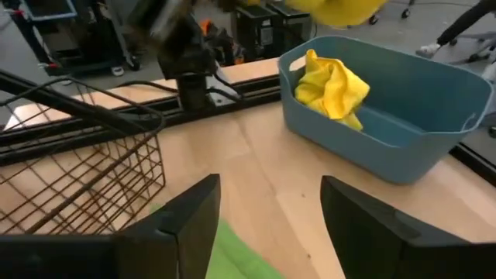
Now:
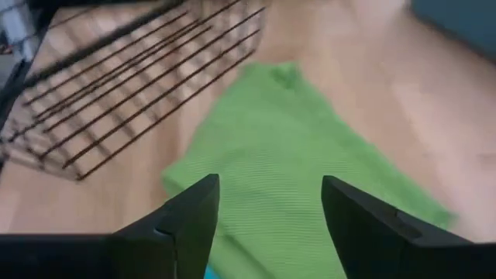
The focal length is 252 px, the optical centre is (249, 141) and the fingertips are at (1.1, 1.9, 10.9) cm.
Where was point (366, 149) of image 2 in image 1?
[252, 265]
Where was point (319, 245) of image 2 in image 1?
out of view
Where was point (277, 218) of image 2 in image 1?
out of view
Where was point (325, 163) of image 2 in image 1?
out of view
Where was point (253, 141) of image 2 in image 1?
out of view
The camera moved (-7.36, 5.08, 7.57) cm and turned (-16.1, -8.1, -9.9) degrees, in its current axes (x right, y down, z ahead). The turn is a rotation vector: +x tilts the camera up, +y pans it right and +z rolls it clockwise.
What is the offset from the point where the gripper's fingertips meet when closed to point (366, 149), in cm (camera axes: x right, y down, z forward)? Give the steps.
Same point in image 1: (252, 265)
Lens distortion: small
Corrected for the turn = (252, 265) rotated by (16.1, 8.1, 9.9) degrees = (272, 188)
Shift in x = 272 - 366 = -94 px
Pixels from centre = 272 - 249 = 23 px
Depth = (focal length * move right - pixels from centre * move ahead) / shift = (252 * (-7.36) - 23 * 7.57) / (-94) = (-1854.72 - 174.11) / (-94) = -2028.83 / (-94) = 21.6 cm
Right of the camera = (x - centre x) * depth / focal length = (366 - 249) * 21.6 / 252 = 10.0 cm
Down from the camera = (y - centre y) * depth / focal length = (149 - 141) * 21.6 / 252 = 0.7 cm
From the fingertips = (right, down, depth) - fingertips = (10.0, 0.7, 21.6) - (1.1, 1.9, 10.9) = (8.9, -1.2, 10.7) cm
Is that point where the fingertips would close? no
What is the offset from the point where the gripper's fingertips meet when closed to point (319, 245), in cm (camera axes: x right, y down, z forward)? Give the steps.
Same point in image 1: out of view, so can't triangulate
Depth by eye ≈ 16.7 cm
Right of the camera = (x - centre x) * depth / focal length = (319 - 249) * 16.7 / 252 = 4.6 cm
Down from the camera = (y - centre y) * depth / focal length = (245 - 141) * 16.7 / 252 = 6.9 cm
From the fingertips = (right, down, depth) - fingertips = (4.6, 6.9, 16.7) - (1.1, 1.9, 10.9) = (3.5, 5.0, 5.8) cm
Is that point where the fingertips would close? no
